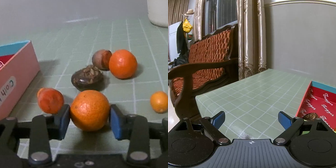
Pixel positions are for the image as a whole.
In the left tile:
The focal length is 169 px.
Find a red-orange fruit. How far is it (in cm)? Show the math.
Location: (50, 100)
Endpoints: (37, 100), (64, 100)
Span in the image = 64 - 37 = 27 px
True span ≈ 3.1 cm
Distance = focal length × true span / span in the image = 169 × 3.1 / 27 = 19.4 cm
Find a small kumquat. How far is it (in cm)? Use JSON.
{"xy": [159, 102], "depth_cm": 15.2}
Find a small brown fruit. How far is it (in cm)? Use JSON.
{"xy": [102, 59], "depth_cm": 24.1}
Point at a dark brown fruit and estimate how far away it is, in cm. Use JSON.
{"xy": [87, 80], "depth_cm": 20.6}
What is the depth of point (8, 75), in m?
0.207
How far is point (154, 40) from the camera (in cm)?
31.6
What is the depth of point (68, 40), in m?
0.409
